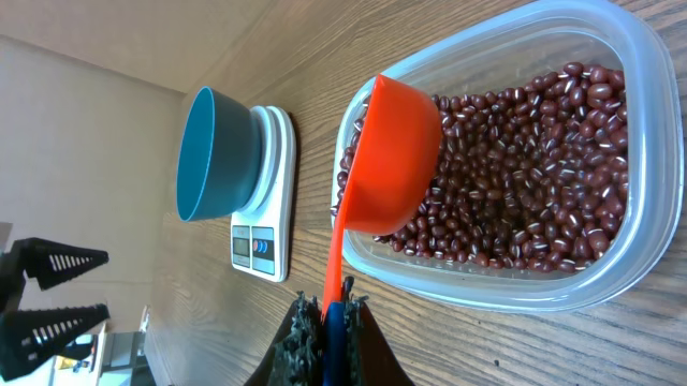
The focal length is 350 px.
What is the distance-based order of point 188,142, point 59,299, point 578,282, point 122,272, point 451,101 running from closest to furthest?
point 578,282 < point 451,101 < point 188,142 < point 59,299 < point 122,272

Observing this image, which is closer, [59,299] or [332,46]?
[332,46]

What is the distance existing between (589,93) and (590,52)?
0.02 meters

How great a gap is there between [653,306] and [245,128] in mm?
362

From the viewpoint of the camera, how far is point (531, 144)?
0.559 feet

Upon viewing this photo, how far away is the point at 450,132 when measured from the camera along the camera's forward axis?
0.20m

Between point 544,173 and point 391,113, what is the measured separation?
0.09 meters

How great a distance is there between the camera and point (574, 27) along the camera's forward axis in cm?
12.7

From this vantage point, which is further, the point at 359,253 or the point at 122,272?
the point at 122,272

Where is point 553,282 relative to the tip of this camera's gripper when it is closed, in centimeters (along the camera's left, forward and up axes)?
(-7.2, 2.2, 0.4)

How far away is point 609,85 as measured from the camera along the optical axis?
5.33 inches

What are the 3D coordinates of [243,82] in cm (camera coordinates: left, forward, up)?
(18.1, 64.7, 20.4)

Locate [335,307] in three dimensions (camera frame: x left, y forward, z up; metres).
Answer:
(0.001, 0.085, -0.028)

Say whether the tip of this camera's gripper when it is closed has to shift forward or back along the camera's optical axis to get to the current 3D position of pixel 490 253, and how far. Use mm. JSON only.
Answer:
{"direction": "forward", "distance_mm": 76}

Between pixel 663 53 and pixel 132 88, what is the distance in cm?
121.6

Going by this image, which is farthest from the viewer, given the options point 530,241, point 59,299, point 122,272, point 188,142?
point 122,272

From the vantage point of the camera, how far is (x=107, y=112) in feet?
3.30

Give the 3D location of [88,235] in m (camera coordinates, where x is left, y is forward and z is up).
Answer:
(0.722, 0.990, -0.126)

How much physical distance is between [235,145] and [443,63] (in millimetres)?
262

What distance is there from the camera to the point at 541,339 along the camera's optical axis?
179 mm

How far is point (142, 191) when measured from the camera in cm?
107.3

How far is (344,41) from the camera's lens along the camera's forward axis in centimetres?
38.1

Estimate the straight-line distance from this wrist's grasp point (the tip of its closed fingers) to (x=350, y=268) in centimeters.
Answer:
22.1

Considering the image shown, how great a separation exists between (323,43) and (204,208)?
0.24 m

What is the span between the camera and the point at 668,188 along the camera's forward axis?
9.6 centimetres

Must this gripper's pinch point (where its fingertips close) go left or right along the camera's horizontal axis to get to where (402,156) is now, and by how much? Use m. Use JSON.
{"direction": "right", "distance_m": 0.023}

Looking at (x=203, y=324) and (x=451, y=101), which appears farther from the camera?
(x=203, y=324)
